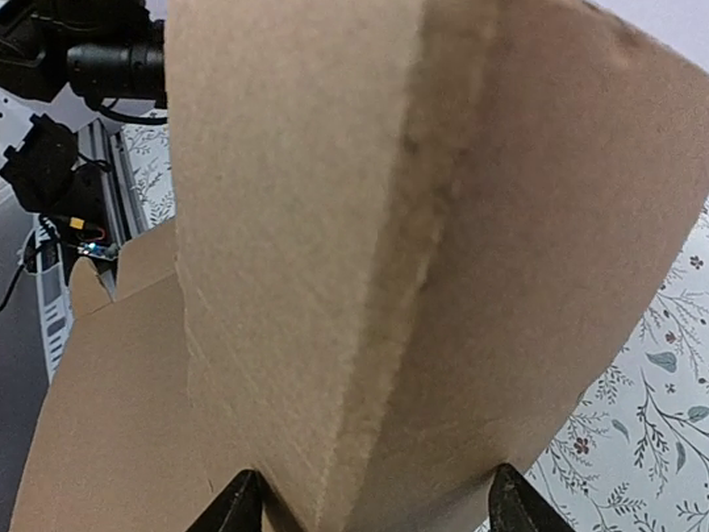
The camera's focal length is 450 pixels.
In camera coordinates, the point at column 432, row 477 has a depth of 73 mm.
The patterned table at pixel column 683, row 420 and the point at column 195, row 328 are 398 mm apart.
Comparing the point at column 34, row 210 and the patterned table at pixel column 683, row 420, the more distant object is the point at column 34, row 210.
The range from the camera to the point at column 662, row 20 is 458 mm.
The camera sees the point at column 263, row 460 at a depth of 84 mm.
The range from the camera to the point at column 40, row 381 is 391 mm.
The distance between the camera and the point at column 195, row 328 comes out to 98 mm.
